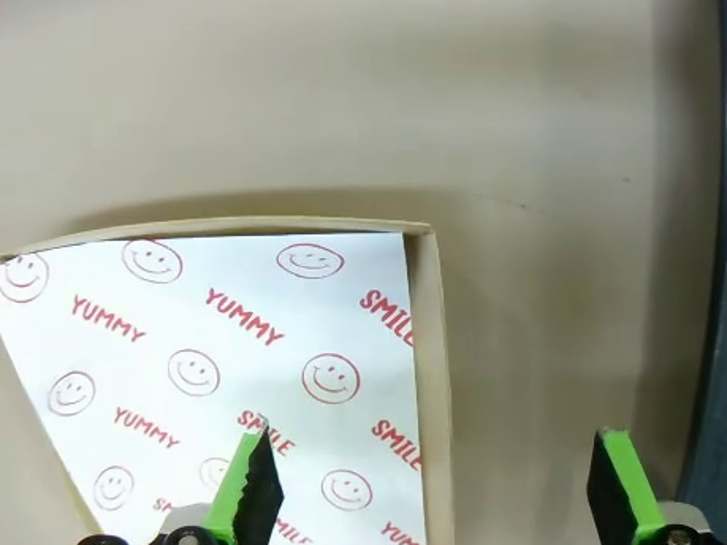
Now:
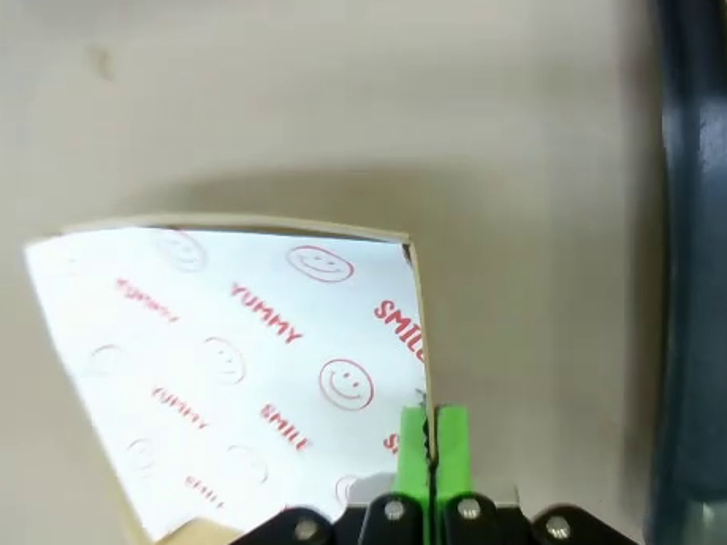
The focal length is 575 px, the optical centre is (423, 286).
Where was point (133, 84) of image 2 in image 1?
[14, 9]
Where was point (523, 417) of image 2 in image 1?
[496, 458]
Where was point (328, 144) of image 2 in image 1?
[244, 81]
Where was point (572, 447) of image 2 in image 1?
[558, 496]
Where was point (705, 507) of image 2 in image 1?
out of view
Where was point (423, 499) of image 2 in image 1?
on the gripper
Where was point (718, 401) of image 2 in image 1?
out of view
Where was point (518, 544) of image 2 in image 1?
on the gripper
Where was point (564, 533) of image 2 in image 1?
on the gripper
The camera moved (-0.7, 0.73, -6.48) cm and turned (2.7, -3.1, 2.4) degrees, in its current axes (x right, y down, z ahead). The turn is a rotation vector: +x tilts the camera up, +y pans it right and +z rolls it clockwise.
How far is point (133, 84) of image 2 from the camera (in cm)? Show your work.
In image 1: (14, 9)
Lens distortion: too large to triangulate
Estimated depth ≈ 21.8 cm
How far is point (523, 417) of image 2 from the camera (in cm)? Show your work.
In image 1: (496, 458)
Lens distortion: small
Corrected for the turn = (496, 458) rotated by (-2.7, 3.1, -2.4) degrees = (537, 486)
Disparity in y = 486 - 417 = 69 px
Pixels from centre = 486 - 286 = 200 px
Depth = (focal length × move down - pixels from centre × move ahead) / disparity = (575 × 0.73 - 200 × (-6.48)) / 69 = (419.75 - (-1296)) / 69 = 1715.75 / 69 = 24.9 cm
